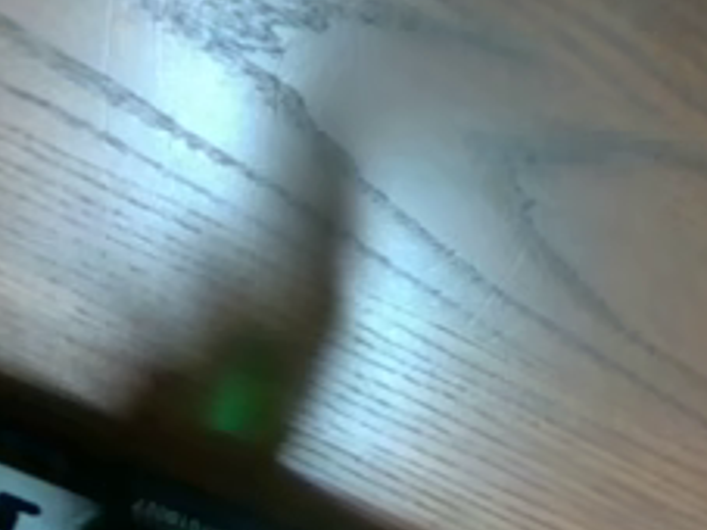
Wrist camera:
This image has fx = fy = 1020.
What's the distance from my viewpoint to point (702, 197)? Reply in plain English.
That's 311 millimetres.

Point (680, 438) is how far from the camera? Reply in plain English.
361 millimetres, roughly.

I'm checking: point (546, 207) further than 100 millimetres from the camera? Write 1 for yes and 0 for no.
1

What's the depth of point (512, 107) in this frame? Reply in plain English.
Approximately 303 millimetres.

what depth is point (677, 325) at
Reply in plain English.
Looks like 337 millimetres.

